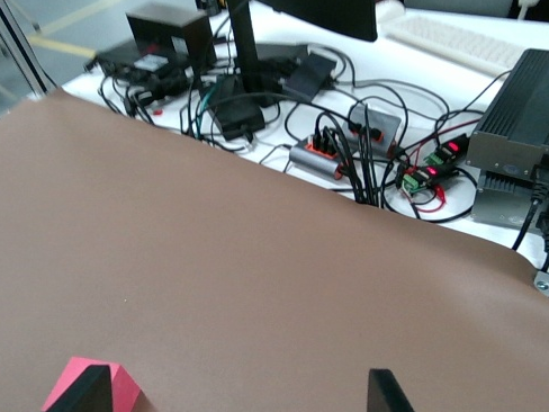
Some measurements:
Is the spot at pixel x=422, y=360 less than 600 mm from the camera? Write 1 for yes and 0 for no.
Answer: 1
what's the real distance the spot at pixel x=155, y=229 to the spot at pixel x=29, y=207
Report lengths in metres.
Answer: I get 0.261 m.
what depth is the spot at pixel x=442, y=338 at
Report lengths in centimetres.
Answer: I'd estimate 46.2 cm.
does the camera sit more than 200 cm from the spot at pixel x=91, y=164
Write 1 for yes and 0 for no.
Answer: 0
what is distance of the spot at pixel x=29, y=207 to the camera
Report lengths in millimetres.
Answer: Maybe 747 mm.
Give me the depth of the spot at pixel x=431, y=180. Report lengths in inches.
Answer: It's roughly 24.9 in from the lens.
